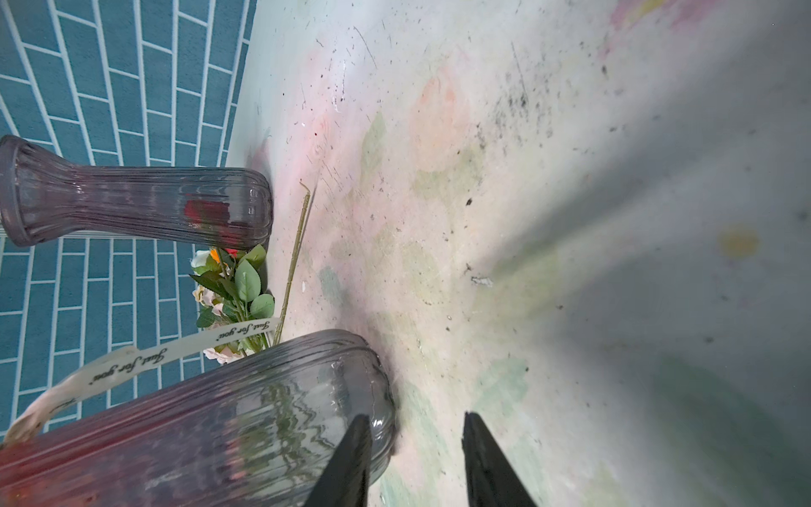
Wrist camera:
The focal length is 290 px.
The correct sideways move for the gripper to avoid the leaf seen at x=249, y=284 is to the right.
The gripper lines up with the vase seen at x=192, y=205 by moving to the left.
